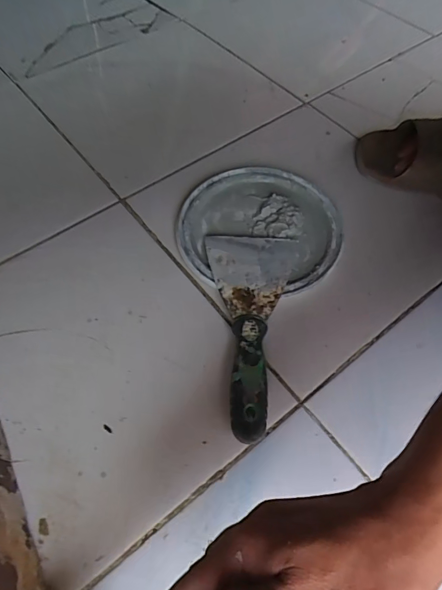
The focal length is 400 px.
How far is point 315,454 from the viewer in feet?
1.067

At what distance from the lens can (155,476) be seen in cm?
31.8

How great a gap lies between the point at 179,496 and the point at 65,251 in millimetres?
268

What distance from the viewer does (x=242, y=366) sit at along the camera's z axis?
33.7 centimetres

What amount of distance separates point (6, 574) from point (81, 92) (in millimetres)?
595

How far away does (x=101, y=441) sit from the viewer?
0.329m

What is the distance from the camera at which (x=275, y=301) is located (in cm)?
38.2

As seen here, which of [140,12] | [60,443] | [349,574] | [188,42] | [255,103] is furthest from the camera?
[140,12]

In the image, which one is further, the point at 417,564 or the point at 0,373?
the point at 0,373

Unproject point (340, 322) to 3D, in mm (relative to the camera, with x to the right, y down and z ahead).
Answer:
(116, 26, 386)

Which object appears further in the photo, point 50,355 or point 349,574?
point 50,355

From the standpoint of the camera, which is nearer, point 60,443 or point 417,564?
point 417,564

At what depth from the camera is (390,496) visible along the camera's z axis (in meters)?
0.177

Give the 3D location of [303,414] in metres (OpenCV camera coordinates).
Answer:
(0.070, 0.102, 0.342)

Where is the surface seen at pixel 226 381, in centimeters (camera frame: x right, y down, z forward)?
(0.5, 7.7, 35.4)

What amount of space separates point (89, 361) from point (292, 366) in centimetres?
18.6

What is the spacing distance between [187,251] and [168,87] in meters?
0.328

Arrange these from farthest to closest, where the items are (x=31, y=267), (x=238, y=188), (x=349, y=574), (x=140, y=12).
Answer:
(x=140, y=12)
(x=238, y=188)
(x=31, y=267)
(x=349, y=574)

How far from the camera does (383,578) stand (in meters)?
0.152

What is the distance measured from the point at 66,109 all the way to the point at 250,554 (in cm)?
61.1

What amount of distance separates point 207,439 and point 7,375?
0.622 feet

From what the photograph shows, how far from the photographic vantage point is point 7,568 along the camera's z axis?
9.49 inches

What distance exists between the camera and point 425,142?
46.5 cm
